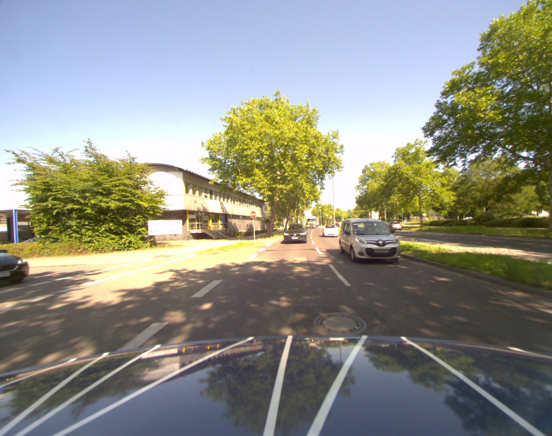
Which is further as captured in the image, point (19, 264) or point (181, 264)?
point (181, 264)

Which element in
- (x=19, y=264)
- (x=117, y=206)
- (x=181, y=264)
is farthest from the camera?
(x=117, y=206)

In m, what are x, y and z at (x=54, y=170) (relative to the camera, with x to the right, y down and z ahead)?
(-15.50, -3.30, 16.80)

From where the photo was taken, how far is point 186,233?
29.3m

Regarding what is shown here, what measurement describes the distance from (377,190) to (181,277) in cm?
4724

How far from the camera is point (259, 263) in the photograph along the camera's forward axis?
10026 mm

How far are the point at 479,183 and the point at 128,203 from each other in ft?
153

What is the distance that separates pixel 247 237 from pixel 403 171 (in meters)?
26.3

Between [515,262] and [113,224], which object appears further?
[113,224]

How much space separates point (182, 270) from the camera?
9.01m

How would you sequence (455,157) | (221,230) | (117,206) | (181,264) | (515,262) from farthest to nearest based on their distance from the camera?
(221,230), (455,157), (117,206), (181,264), (515,262)

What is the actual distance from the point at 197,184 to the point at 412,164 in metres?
32.5

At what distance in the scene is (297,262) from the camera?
977 centimetres

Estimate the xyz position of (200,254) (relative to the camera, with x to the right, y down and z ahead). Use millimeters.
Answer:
(-4598, 2279, 13991)

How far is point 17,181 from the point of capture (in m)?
16.1

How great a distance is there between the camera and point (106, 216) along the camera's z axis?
17.5 metres

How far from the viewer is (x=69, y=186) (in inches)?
616

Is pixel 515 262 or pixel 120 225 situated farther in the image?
pixel 120 225

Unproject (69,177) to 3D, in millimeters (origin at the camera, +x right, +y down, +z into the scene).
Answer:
(-15741, -3042, 18189)

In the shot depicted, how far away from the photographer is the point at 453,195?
108ft

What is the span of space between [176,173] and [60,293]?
23670mm

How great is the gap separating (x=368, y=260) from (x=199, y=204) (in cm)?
2704

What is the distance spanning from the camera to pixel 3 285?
6932mm
